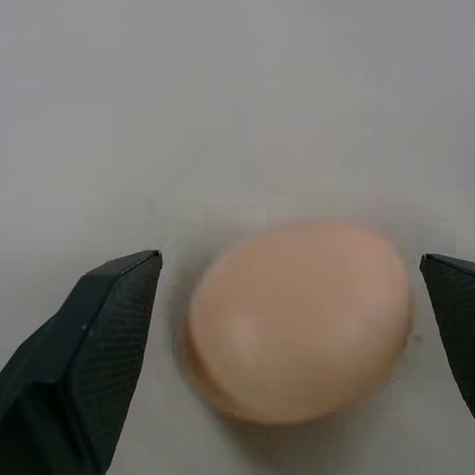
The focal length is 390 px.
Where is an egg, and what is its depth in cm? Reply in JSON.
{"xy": [293, 332], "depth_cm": 8.4}
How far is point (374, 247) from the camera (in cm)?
9.2
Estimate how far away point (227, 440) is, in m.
0.08
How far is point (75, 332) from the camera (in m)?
0.06
